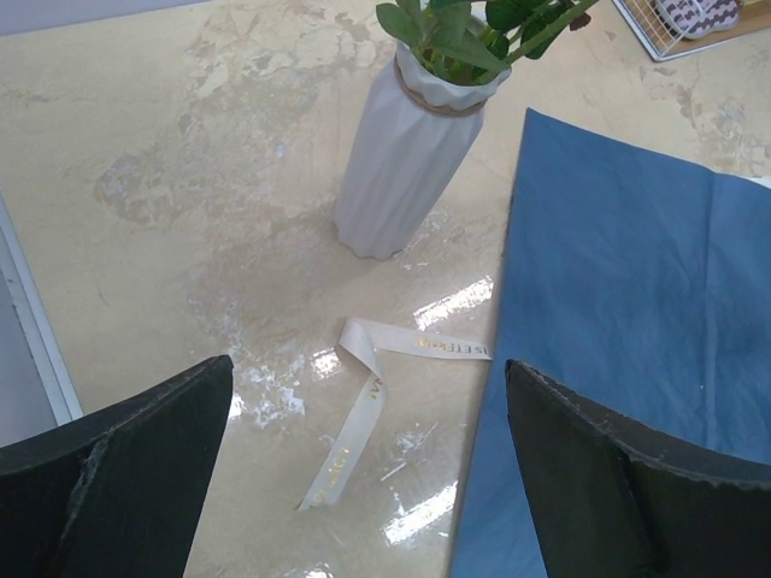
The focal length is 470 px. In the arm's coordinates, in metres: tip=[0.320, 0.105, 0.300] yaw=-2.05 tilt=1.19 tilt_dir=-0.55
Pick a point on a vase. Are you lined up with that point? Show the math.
Vase: at (422, 121)
Where the gripper would land if it went straight down: (318, 427)
Gap right in the picture ≈ 0.040 m
Gap up in the picture ≈ 0.162 m
Picture right, in the arm's axes = (cos(yaw), sin(yaw)) = (cos(-2.05), sin(-2.05)) = (-0.461, -0.887)
Picture up, in the arm's axes = (-sin(yaw), cos(yaw)) = (0.887, -0.461)
Move = gap right · picture right + gap up · picture up = 0.040 · (-0.461, -0.887) + 0.162 · (0.887, -0.461) = (0.125, -0.110) m
Goal = tip + move = (0.320, 0.105) + (0.125, -0.110) = (0.445, -0.005) m
Length of the move = √(0.125² + (-0.110)²) = 0.167 m
Lined up (within 0.02 m)? 0.167 ≥ 0.02, so no
